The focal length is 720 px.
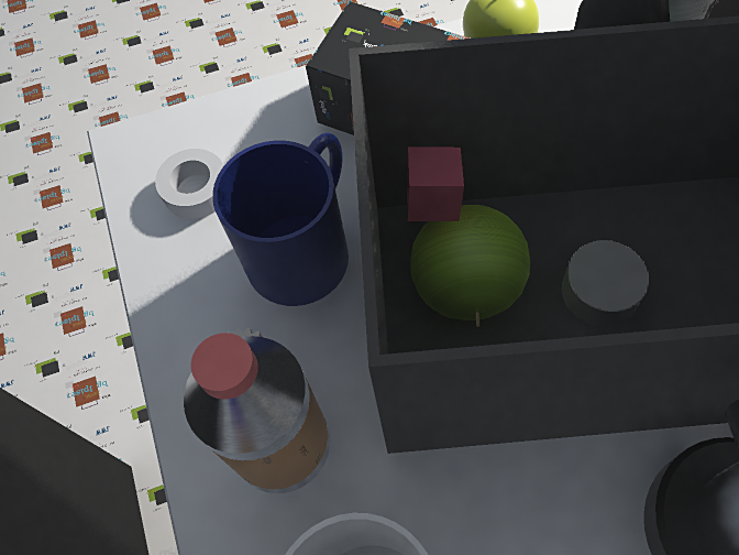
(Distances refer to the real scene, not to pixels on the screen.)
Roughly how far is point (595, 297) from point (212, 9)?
1716mm

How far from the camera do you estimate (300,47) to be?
185.9 cm

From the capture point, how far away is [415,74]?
1.457ft

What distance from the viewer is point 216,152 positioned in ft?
2.020

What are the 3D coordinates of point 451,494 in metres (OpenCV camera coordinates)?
(0.054, 0.143, 0.474)

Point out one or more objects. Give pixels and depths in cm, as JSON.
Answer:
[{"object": "cylinder", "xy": [605, 283], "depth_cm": 50.0}, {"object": "mug", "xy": [283, 206], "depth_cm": 56.2}, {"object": "bottle", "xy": [256, 411], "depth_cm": 37.4}]

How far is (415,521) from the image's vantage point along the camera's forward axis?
0.468 m

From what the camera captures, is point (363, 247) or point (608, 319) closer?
point (363, 247)

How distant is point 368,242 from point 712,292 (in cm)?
29.6

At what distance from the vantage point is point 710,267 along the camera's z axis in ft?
1.740

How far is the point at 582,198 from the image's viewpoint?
566 mm

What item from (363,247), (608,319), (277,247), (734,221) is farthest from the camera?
(734,221)

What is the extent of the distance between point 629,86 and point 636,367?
0.200 metres

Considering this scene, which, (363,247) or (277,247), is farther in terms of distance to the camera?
(277,247)

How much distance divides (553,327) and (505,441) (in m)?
0.092

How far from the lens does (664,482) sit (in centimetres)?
43.4

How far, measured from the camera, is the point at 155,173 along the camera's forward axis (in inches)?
24.03

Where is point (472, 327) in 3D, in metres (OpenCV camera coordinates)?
(0.075, 0.036, 0.523)
